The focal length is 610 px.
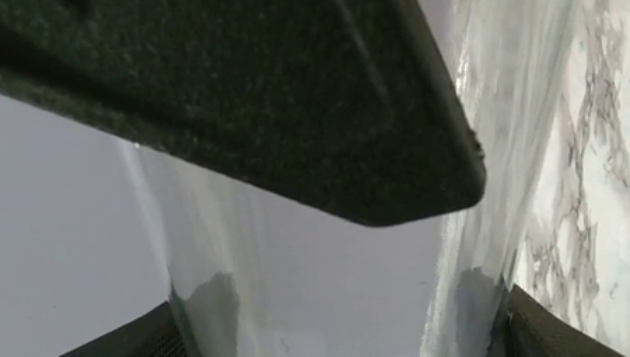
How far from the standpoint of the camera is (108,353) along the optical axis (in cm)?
9.4

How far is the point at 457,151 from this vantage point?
5.2 centimetres

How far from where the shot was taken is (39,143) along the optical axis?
610mm

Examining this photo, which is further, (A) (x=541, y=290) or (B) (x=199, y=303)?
(A) (x=541, y=290)

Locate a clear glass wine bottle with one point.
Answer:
[342, 325]

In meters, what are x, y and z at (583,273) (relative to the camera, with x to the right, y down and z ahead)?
(0.195, 0.069, 0.418)

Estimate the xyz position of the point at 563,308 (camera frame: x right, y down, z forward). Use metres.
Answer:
(0.190, 0.099, 0.441)

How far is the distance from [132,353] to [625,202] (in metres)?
0.363

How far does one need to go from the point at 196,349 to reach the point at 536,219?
1.405 feet

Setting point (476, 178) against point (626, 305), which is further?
point (626, 305)

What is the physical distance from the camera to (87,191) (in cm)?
61.3

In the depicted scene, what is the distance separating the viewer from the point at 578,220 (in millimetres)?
427

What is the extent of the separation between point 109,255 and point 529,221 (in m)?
0.398

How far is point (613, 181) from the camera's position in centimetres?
38.9

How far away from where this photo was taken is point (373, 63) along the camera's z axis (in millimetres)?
47

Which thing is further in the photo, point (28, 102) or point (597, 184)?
point (597, 184)

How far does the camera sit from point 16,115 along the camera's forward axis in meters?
0.610
